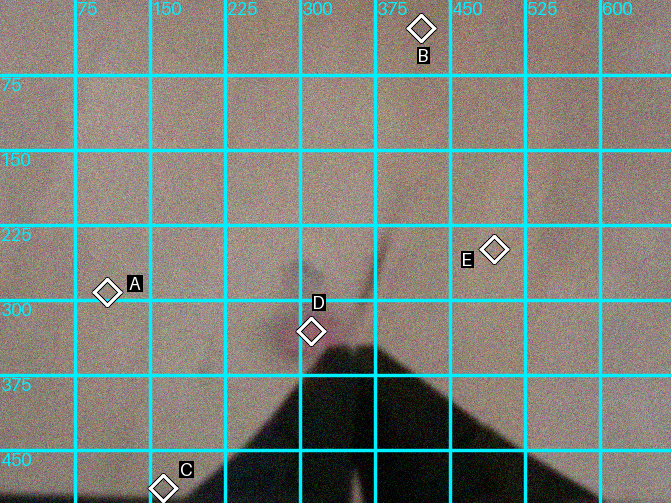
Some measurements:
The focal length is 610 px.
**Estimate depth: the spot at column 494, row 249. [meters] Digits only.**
0.176

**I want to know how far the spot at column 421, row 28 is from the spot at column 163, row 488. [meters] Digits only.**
0.154

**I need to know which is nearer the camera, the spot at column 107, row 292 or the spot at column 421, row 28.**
spot at column 107, row 292

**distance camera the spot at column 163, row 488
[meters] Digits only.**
0.150

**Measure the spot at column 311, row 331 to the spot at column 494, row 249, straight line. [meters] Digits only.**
0.057

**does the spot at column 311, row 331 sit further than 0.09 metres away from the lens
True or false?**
True

